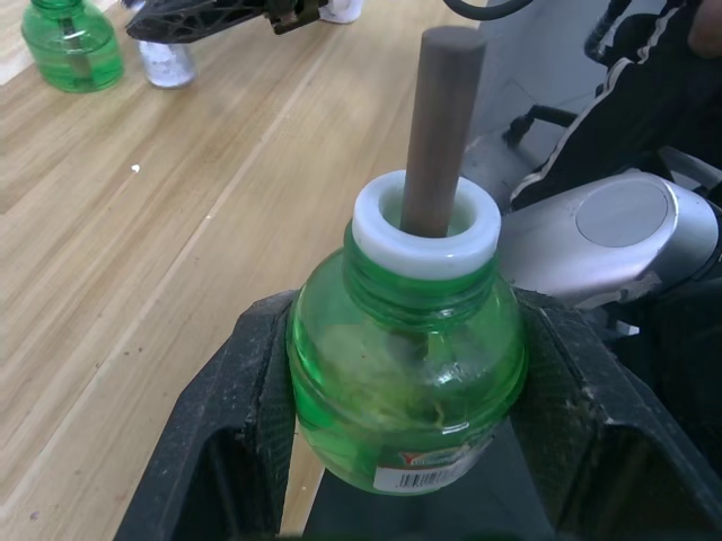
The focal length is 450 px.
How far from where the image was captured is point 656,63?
2.729ft

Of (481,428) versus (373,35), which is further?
(373,35)

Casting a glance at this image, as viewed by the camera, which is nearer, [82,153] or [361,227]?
[361,227]

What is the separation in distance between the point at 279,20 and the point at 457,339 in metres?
0.270

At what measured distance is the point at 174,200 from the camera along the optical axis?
224 mm

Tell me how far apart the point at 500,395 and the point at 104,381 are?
162 mm

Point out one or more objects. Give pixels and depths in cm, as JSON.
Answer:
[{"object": "small green bottle", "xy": [406, 348], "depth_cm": 6.8}]

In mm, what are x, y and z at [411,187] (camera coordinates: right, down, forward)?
(7, -11, 63)

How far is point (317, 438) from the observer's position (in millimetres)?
78

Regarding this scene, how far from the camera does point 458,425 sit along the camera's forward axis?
0.069 metres

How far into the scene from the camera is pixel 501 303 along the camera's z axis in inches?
2.98

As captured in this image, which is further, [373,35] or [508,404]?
[373,35]

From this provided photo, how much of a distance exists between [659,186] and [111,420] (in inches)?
12.76

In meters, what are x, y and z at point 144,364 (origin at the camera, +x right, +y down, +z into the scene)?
(-0.087, 0.039, 0.180)

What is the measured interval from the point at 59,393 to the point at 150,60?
0.187m

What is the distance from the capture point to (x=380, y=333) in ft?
0.224

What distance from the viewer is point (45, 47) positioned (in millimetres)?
230

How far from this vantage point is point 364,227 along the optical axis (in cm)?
6.4
